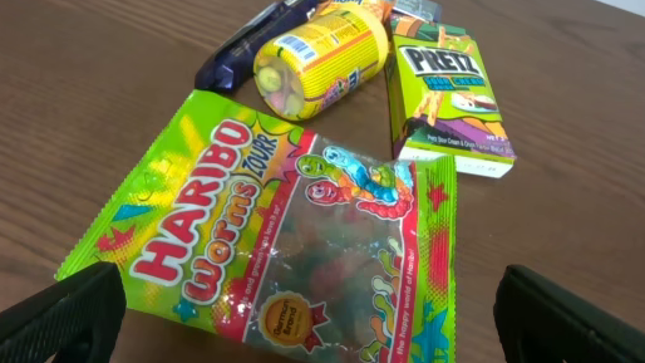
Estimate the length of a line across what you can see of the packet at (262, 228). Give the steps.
Actual span ≈ 18.4 cm
Edges: (117, 189), (453, 280)
Span in the image = √((453 - 117)² + (280 - 189)²) = 348 px
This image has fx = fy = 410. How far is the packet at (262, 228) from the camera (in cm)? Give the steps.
Depth = focal length × actual span / span in the image = 410 × 18.4 / 348 = 21.7 cm
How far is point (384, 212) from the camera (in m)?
0.232
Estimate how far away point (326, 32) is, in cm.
27.1
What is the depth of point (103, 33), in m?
0.307
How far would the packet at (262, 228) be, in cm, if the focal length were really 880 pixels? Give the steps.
Depth = focal length × actual span / span in the image = 880 × 18.4 / 348 = 46.5 cm
